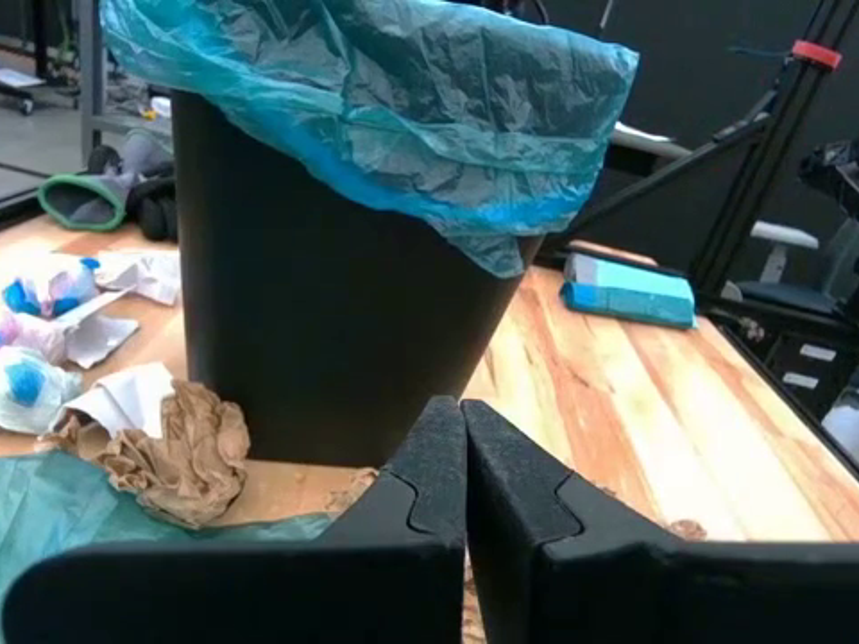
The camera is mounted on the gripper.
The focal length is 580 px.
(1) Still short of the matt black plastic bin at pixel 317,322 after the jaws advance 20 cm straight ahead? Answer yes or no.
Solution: no
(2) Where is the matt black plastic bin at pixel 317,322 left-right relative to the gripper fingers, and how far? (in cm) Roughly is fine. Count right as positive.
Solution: -5
